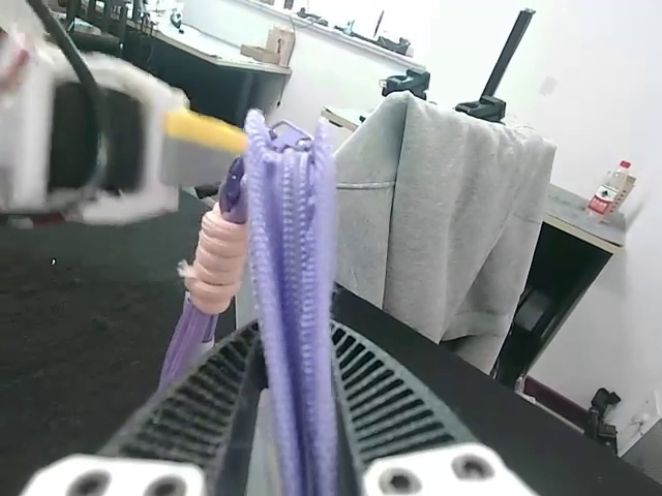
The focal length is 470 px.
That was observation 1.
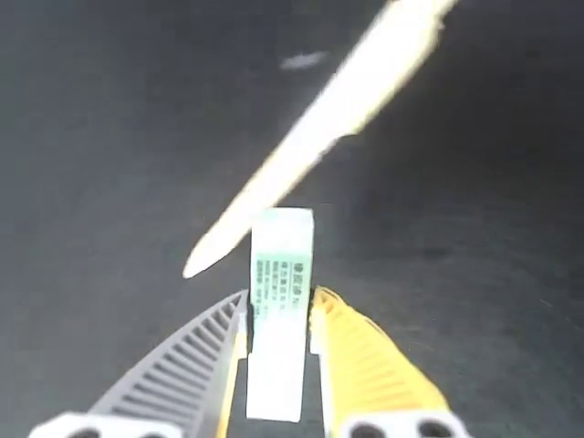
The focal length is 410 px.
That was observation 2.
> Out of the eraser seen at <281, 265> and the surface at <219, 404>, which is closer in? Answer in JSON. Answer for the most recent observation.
{"answer": "surface at <219, 404>"}
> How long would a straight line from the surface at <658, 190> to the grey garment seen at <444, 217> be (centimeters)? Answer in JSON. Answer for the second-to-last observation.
{"answer_cm": 107.6}
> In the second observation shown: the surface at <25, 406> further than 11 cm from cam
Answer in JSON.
{"answer": true}
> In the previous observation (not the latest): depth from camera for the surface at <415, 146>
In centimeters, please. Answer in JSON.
{"answer_cm": 53.4}
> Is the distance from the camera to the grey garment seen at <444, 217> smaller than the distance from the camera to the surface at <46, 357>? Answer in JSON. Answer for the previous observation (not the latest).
{"answer": false}
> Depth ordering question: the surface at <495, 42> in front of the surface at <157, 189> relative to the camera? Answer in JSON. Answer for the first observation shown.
{"answer": false}
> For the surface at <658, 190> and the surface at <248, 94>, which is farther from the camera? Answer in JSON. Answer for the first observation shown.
{"answer": "surface at <248, 94>"}
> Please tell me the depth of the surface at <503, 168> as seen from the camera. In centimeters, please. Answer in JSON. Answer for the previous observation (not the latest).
{"answer_cm": 60.3}
